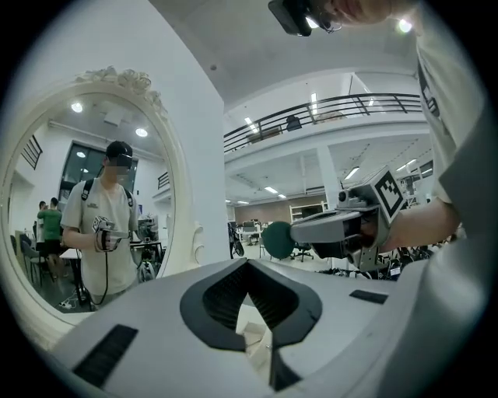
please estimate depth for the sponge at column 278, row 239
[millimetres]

160

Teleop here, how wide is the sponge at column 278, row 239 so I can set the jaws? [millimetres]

41

